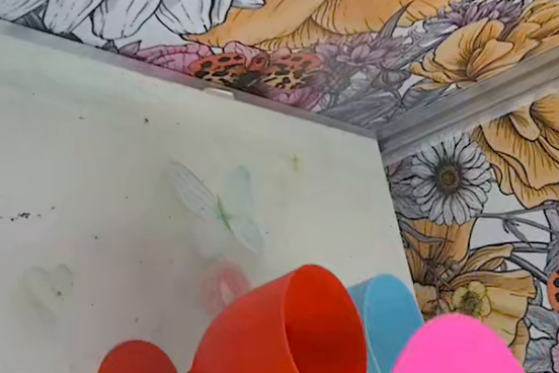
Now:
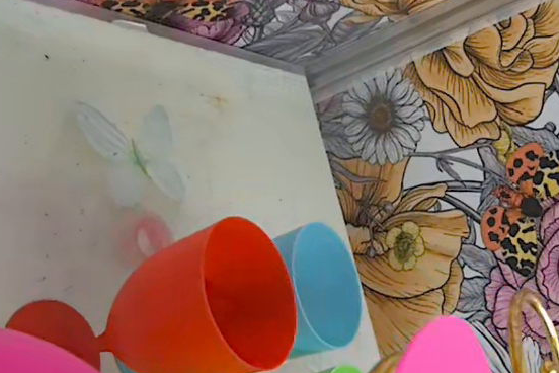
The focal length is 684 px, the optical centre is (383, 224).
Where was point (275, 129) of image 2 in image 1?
[348, 189]
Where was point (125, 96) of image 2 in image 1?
[213, 157]
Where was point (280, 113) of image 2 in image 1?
[352, 174]
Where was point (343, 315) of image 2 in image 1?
hidden
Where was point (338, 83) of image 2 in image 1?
[407, 147]
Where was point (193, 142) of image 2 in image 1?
[273, 200]
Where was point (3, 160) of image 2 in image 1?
[107, 212]
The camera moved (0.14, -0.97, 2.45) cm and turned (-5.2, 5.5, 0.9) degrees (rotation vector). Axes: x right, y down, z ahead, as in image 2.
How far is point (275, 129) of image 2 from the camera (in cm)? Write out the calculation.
Match in image 1: (348, 189)
Lens distortion: small, but non-square pixels can throw off triangulation
Depth by eye ≈ 78.1 cm
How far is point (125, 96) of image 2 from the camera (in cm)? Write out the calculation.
Match in image 1: (213, 157)
Lens distortion: small, but non-square pixels can throw off triangulation
Depth by eye ≈ 57.7 cm
